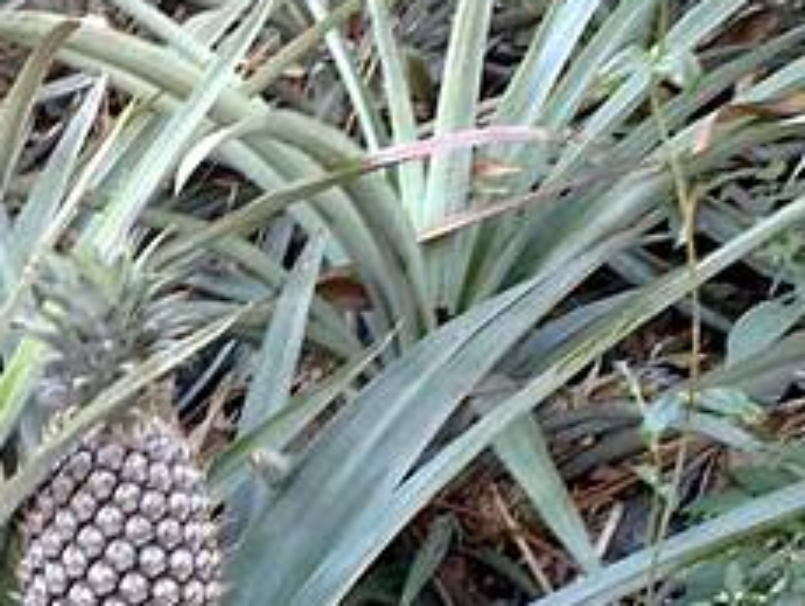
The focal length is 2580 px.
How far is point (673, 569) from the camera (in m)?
1.595
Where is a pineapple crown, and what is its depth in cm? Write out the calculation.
Pixel: (103, 324)
Opposite edges: (43, 380), (159, 274)
Apparent span = √((159 - 43)² + (380 - 274)²) = 157 px
Physical span ≈ 8.2 cm
Distance from the camera = focal length · physical span / apparent span = 2580 · 8.2 / 157 = 134.8 cm
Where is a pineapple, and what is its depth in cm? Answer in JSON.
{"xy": [120, 513], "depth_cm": 136.2}
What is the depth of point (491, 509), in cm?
177.3
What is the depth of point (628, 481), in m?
1.792
